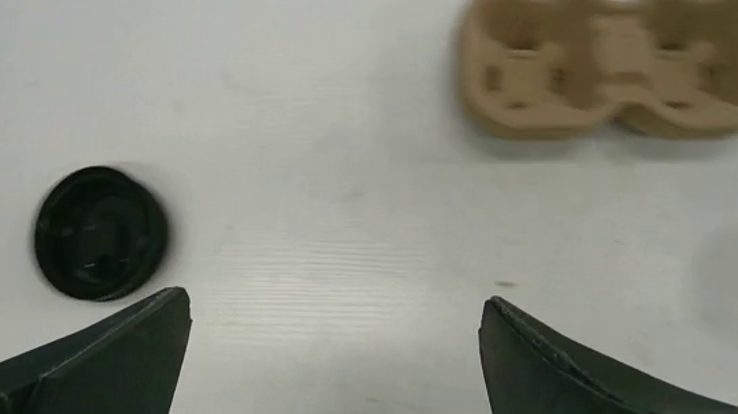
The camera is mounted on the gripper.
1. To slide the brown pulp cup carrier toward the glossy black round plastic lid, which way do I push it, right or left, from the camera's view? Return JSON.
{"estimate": "left"}
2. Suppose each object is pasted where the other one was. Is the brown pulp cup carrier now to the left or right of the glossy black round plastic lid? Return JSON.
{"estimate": "left"}
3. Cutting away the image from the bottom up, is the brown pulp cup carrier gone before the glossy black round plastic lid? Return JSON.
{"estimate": "no"}
